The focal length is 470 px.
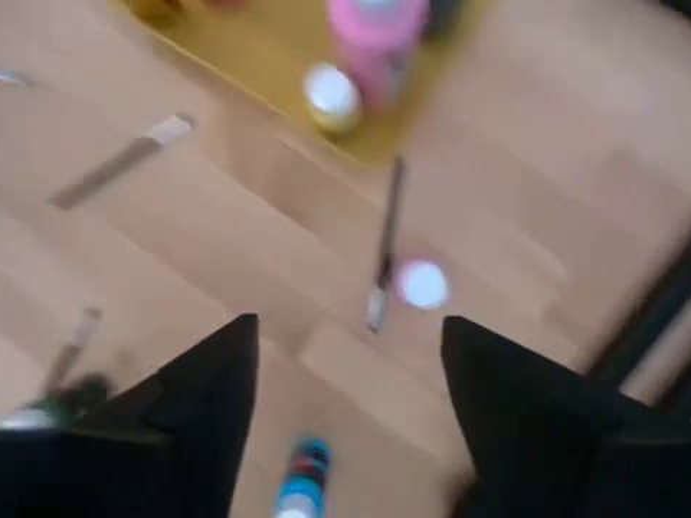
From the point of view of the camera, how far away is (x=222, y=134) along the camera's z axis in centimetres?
37.9

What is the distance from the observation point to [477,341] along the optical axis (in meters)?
0.09

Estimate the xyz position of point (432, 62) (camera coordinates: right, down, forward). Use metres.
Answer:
(0.068, -0.154, 0.370)

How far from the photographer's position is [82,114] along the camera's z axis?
0.38 m

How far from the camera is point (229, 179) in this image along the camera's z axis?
38.1 centimetres

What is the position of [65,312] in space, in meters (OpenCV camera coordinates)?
(-0.246, 0.047, 0.392)

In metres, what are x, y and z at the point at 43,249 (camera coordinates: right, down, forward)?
(-0.265, -0.008, 0.389)

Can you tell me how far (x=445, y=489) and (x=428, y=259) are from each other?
190mm

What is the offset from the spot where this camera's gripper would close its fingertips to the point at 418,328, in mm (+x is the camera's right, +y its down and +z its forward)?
(55, 38, 272)

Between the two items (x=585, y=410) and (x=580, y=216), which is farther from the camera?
(x=580, y=216)

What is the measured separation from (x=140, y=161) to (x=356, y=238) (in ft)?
0.63

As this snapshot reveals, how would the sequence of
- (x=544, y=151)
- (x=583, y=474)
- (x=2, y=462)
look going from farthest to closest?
1. (x=544, y=151)
2. (x=583, y=474)
3. (x=2, y=462)

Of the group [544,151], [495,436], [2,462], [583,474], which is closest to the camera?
[2,462]

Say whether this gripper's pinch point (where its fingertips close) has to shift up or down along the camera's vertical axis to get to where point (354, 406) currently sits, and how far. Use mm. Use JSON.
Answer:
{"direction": "down", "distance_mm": 104}

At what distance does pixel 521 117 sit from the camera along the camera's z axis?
0.37m

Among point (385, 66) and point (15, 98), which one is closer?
point (385, 66)

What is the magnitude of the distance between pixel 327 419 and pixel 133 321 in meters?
0.19

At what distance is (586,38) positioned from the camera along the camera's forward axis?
365 mm

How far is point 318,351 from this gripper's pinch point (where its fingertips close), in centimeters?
28.4

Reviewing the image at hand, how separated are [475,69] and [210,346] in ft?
1.15

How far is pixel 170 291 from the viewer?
0.39 metres

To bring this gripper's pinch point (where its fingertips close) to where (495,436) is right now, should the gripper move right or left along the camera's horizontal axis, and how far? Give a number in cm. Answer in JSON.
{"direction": "right", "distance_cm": 2.4}

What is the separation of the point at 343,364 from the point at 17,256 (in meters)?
0.30

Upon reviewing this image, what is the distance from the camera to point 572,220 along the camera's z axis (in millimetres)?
373

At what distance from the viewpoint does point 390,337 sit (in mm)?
384

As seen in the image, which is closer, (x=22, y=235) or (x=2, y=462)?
(x=2, y=462)

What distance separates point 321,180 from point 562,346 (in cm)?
23.1
